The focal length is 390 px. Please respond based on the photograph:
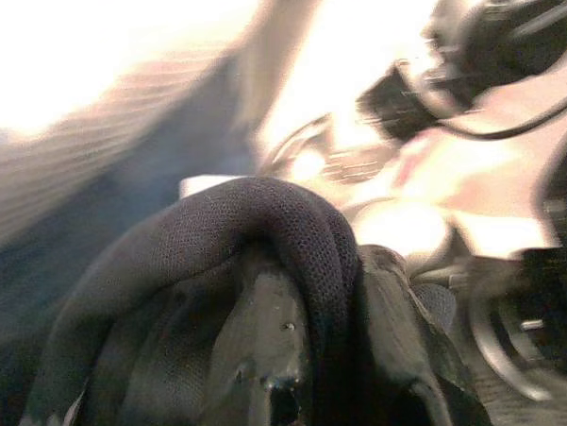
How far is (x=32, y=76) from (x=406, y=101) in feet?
0.742

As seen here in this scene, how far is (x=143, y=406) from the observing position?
0.309ft

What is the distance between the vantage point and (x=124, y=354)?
0.105 metres

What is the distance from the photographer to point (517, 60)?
0.219 meters

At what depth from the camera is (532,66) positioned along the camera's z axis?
21.9 cm

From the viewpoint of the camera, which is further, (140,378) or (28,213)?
(28,213)

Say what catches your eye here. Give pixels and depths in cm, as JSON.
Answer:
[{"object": "dark knit garment", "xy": [260, 226], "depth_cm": 8.6}]

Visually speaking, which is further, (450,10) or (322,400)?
(450,10)

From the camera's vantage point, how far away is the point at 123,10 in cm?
17.2

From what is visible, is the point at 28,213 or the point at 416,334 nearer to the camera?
the point at 416,334

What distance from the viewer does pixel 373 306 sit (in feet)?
0.217

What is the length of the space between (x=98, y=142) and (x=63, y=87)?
0.049m

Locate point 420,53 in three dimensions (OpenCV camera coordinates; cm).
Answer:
(8.9, -10.3, 24.8)

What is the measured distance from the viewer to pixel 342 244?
3.14 inches

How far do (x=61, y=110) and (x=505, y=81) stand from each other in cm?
24.5

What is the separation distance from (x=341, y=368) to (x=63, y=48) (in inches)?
6.48

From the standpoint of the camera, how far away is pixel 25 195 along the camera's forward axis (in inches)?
7.54

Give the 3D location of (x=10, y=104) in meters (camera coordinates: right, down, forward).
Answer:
(-0.109, -0.043, 0.151)
